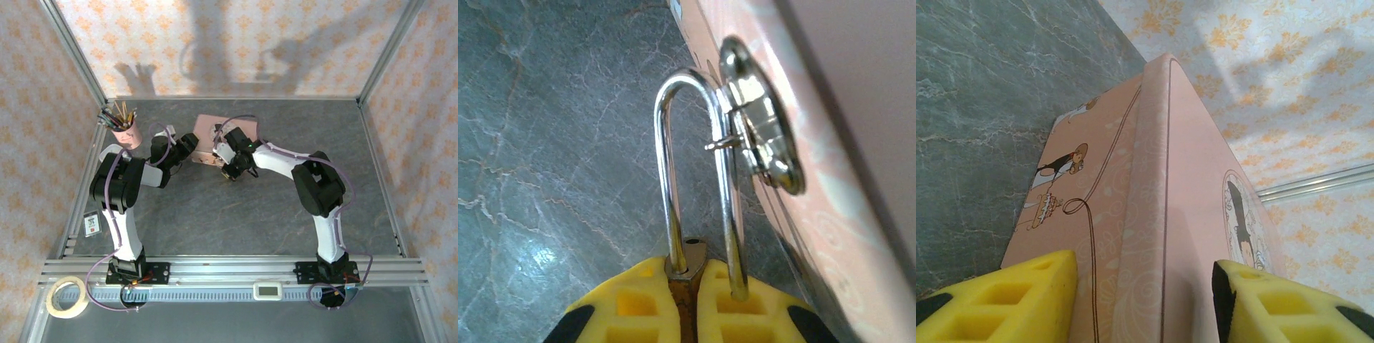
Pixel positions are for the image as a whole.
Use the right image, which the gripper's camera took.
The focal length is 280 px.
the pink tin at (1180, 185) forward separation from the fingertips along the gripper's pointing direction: 2.4 centimetres
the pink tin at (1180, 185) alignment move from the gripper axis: 1.3 centimetres to the right, 2.1 centimetres up
